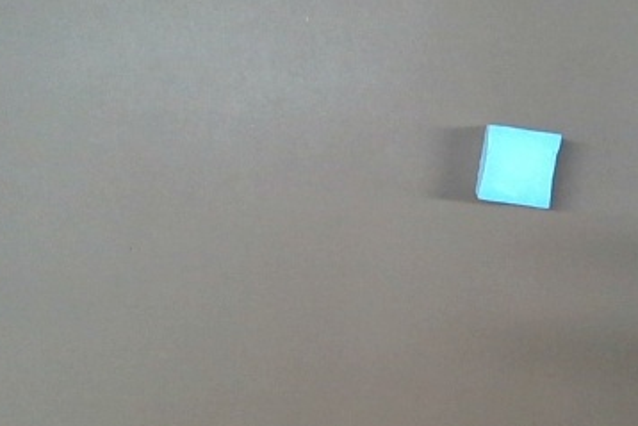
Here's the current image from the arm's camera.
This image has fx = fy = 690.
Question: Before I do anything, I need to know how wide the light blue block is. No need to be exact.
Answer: 0.06 m

